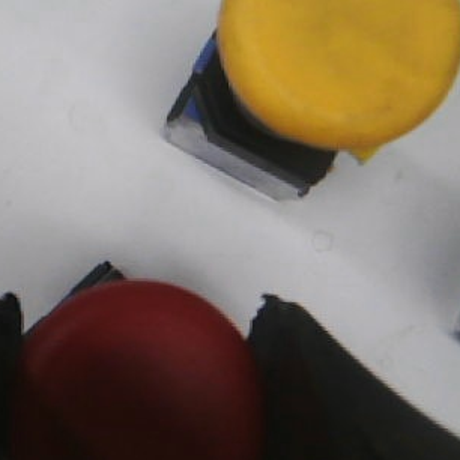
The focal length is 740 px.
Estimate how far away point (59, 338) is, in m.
0.11
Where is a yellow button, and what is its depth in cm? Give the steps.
Pixel: (340, 35)
Endpoints: (223, 1), (459, 60)
Size in the image = √((459 - 223)² + (60 - 1)²) = 243 px
Real size ≈ 3.7 cm
Distance from the camera = focal length × real size / size in the image = 740 × 3.7 / 243 = 11.3 cm
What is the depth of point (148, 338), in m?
0.11
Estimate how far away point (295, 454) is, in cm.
10.3
